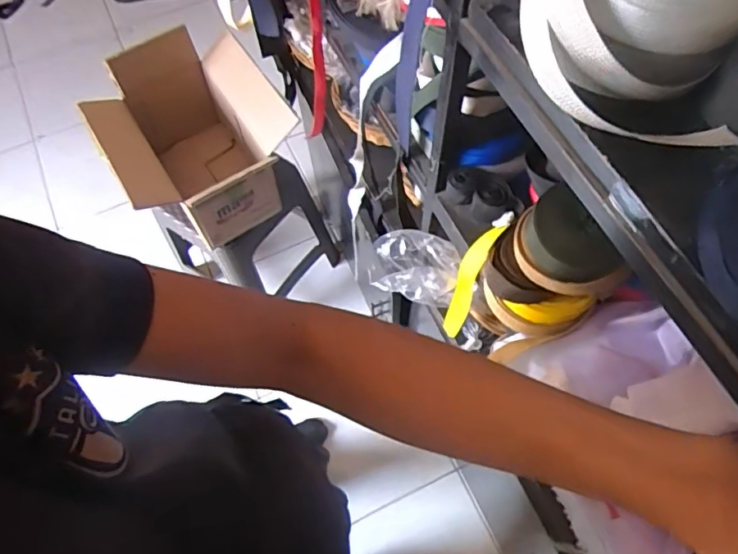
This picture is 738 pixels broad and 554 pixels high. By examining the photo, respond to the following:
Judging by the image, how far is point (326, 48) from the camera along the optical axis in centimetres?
91.7

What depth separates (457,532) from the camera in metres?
1.302

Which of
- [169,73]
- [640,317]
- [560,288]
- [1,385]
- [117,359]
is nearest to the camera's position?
[1,385]

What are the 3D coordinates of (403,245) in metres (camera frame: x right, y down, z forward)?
(0.045, -0.041, 0.688)

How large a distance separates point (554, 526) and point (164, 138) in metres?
1.023

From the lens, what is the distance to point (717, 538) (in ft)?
0.729

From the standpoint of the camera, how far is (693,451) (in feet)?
0.767

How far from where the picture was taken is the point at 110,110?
1.031 m

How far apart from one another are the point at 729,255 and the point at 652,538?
0.291 metres

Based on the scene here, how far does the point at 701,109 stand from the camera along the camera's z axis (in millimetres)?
333

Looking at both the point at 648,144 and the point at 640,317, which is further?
the point at 640,317

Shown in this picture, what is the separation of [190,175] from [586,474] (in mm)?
1103

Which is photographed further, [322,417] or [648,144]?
[322,417]

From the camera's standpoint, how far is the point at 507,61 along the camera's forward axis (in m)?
0.372

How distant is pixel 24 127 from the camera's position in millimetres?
1819

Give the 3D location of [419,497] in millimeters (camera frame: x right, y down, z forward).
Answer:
(127, 557, 1337)

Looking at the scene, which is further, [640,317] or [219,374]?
[640,317]

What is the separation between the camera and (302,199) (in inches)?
48.42

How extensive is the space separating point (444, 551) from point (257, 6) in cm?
124.6

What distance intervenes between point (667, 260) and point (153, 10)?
2.300 m

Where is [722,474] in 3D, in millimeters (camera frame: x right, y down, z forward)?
(149, 83, 223)

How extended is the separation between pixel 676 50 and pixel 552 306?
0.262 metres

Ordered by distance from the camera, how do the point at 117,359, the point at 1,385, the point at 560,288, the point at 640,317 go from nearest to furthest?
the point at 1,385
the point at 117,359
the point at 560,288
the point at 640,317
